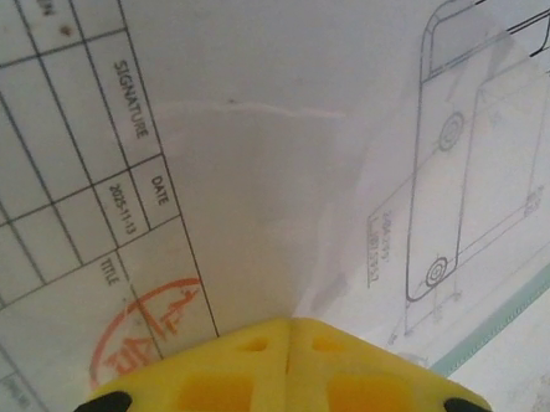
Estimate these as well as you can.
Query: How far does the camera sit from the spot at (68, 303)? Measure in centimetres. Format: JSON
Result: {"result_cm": 6.6}
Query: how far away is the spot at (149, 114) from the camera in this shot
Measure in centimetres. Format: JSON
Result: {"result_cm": 6.0}
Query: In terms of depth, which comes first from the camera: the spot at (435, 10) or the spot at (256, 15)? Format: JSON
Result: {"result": "spot at (256, 15)"}
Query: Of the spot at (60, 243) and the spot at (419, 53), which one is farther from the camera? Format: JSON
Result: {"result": "spot at (419, 53)"}
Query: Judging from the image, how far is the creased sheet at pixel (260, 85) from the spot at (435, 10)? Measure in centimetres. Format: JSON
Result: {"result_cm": 3.8}
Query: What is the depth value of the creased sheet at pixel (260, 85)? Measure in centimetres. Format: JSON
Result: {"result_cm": 6.7}
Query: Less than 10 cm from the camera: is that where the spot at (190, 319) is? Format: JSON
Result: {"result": true}
